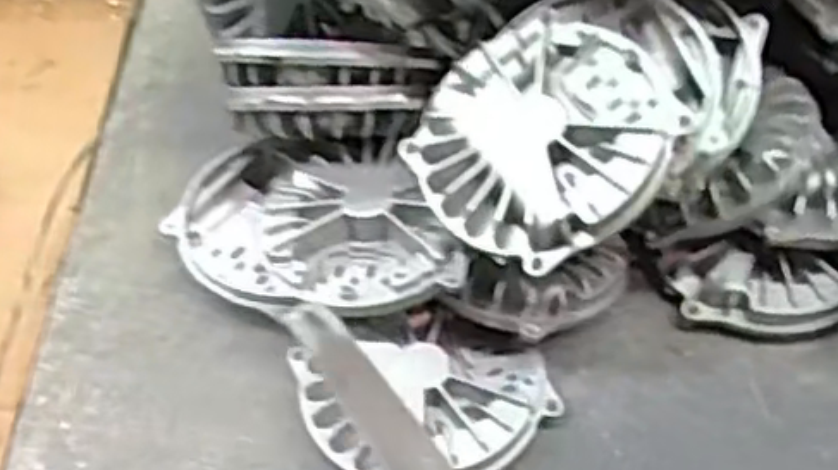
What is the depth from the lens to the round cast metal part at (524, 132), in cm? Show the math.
Opposite edges: (428, 206), (659, 71)
Actual size across the line of sight ≈ 11.4 cm
Size in pixels = sqrt((659 - 428)^2 + (206 - 71)^2) = 268 px
Focal length ≈ 1030 px
Distance from the camera = focal length * actual size / size in pixels = 1030 * 11.4 / 268 = 43.8 cm
